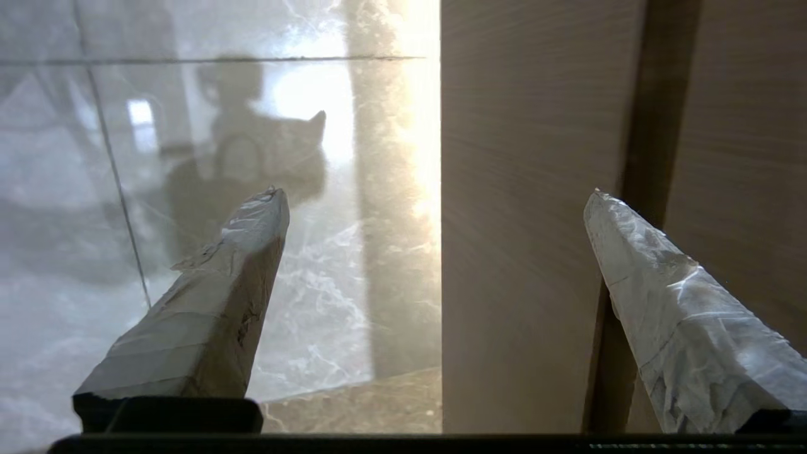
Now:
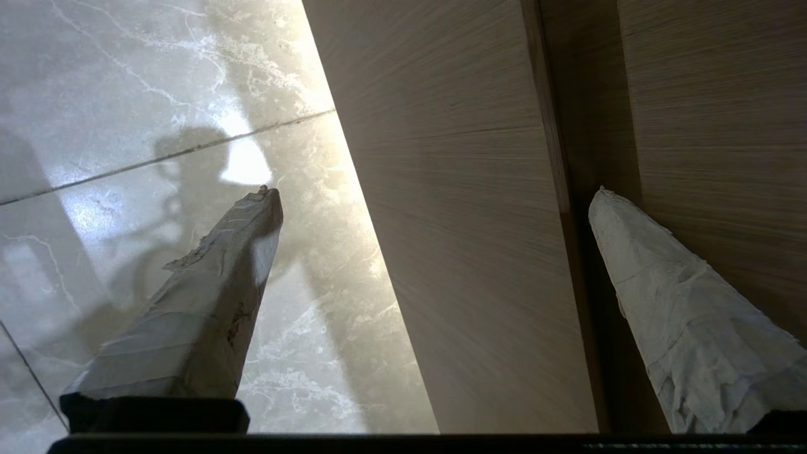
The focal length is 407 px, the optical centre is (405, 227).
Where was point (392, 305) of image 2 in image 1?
[423, 244]
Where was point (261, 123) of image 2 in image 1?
[358, 51]
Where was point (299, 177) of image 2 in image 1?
[377, 109]
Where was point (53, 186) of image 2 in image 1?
[178, 59]
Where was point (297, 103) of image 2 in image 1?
[393, 43]
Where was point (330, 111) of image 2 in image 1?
[420, 56]
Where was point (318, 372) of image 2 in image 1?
[344, 284]
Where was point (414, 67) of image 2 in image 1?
[536, 21]
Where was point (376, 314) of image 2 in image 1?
[407, 248]
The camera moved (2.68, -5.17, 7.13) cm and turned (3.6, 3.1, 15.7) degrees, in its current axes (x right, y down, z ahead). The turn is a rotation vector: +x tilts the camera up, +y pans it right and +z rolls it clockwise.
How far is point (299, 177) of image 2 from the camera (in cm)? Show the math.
Same point in image 1: (377, 109)
Lens distortion: small
With the camera's turn undone = (377, 109) rotated by (-3.6, -3.1, -15.7) degrees = (328, 150)
Shift in x = 328 - 299 = 29 px
Pixels from centre = 328 - 405 = -77 px
Depth = (focal length × move right - pixels from centre × move ahead) / shift = (407 × 2.68 - (-77) × 7.13) / 29 = (1090.76 - (-549.01)) / 29 = 1639.77 / 29 = 56.5 cm
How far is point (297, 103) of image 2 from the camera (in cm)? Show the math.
Same point in image 1: (393, 43)
Lens distortion: small
With the camera's turn undone = (393, 43) rotated by (-3.6, -3.1, -15.7) degrees = (327, 84)
Shift in x = 327 - 297 = 30 px
Pixels from centre = 327 - 405 = -78 px
Depth = (focal length × move right - pixels from centre × move ahead) / shift = (407 × 2.68 - (-78) × 7.13) / 30 = (1090.76 - (-556.14)) / 30 = 1646.9 / 30 = 54.9 cm
